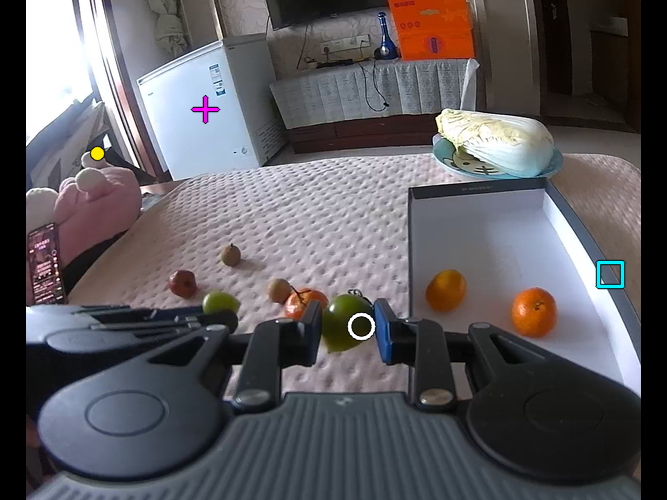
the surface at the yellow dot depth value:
0.568 metres
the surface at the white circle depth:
0.132 metres
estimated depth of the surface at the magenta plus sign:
1.701 metres
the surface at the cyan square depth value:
0.177 metres
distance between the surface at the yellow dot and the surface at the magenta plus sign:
1.324 metres
